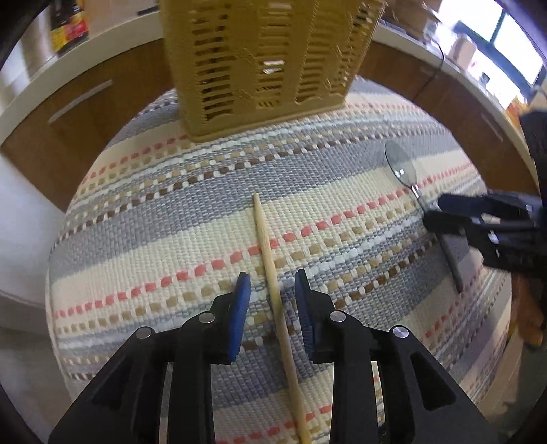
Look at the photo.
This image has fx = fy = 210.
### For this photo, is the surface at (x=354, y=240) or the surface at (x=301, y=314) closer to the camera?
surface at (x=301, y=314)

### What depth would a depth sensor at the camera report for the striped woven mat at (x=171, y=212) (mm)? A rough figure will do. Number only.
143

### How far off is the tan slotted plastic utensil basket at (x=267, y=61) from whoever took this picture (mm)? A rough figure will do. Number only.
127

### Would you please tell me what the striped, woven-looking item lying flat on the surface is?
It is a woven placemat with grey, cream and reddish stripes.

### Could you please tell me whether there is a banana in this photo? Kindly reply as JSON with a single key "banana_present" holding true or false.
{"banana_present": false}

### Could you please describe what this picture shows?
A black gripper is positioned over a thin, light wooden stick on a striped woven mat, with a tan slotted basket behind it and a dark spoon-like utensil to the right.

